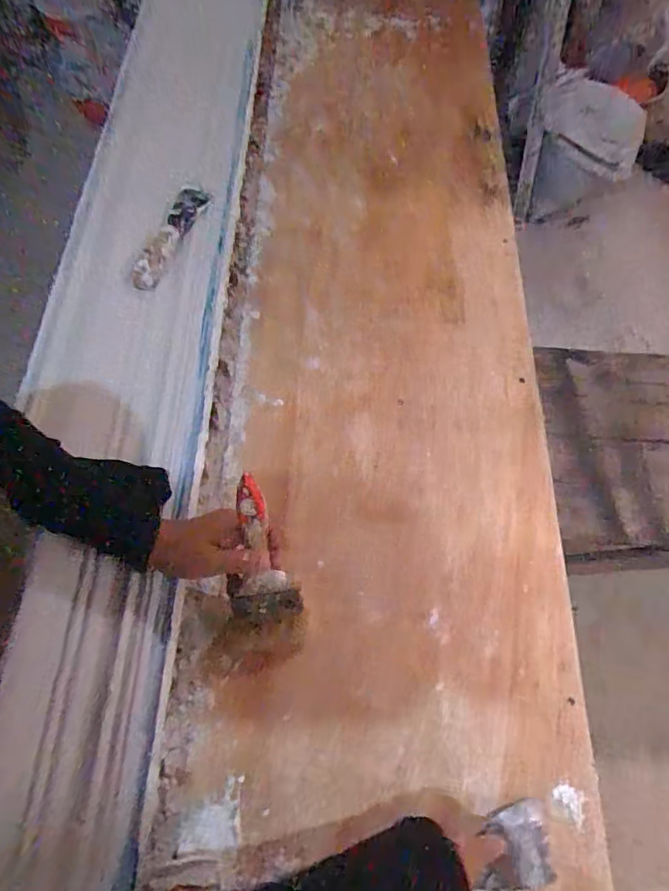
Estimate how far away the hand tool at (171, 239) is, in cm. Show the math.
Edge pixels: (199, 188), (135, 288)
Actual size across the line of sight ~ 14.2 cm
Size in the image = sqrt((199 - 135)**2 + (288 - 188)**2) = 119 px
Focal length ~ 530 px
Depth = focal length * actual size / size in the image = 530 * 14.2 / 119 = 63.2 cm
